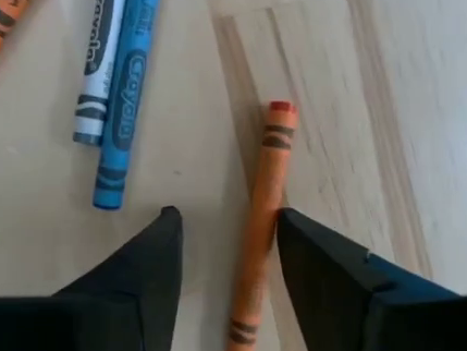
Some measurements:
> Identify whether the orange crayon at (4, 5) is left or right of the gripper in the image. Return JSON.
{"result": "left"}
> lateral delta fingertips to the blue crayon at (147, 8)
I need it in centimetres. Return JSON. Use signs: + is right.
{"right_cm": -2.6}
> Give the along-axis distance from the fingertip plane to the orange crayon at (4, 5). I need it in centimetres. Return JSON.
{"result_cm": 1.0}
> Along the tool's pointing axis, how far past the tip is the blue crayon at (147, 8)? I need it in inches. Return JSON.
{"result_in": 0.5}
